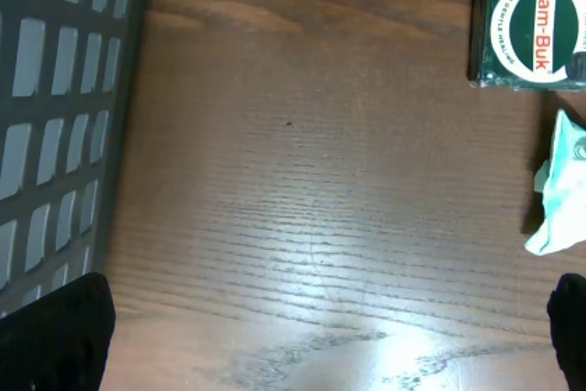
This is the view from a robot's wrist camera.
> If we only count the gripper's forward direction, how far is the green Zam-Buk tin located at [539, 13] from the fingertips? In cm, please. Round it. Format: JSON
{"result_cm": 17}
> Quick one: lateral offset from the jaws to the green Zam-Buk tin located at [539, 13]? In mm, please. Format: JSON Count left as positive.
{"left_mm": -110}
